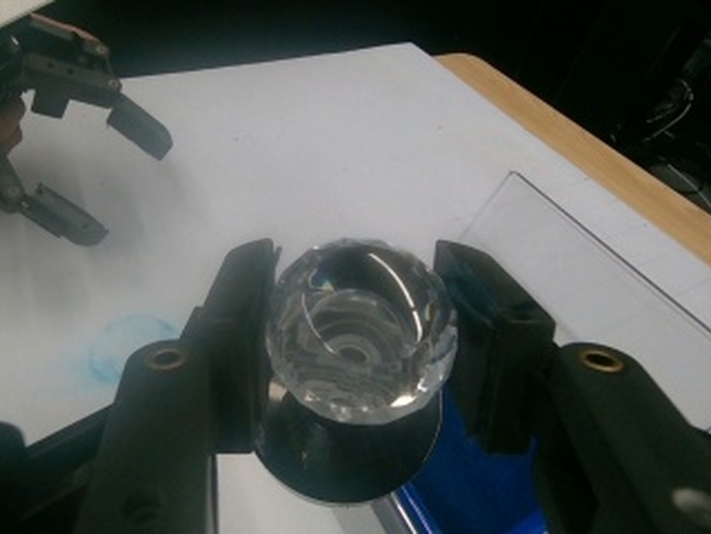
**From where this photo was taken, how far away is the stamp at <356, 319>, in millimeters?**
85 millimeters, roughly.

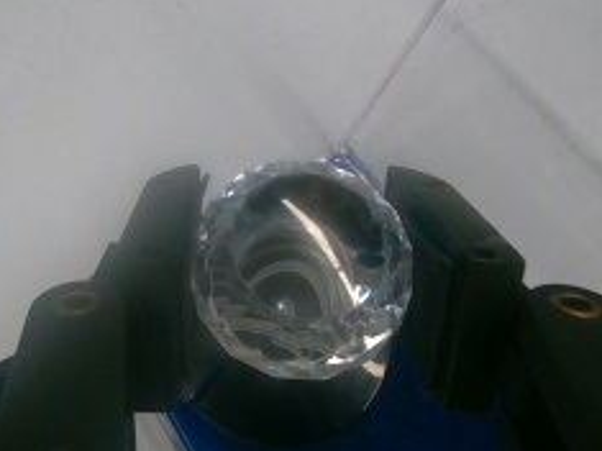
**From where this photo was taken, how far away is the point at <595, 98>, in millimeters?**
204 millimeters, roughly.

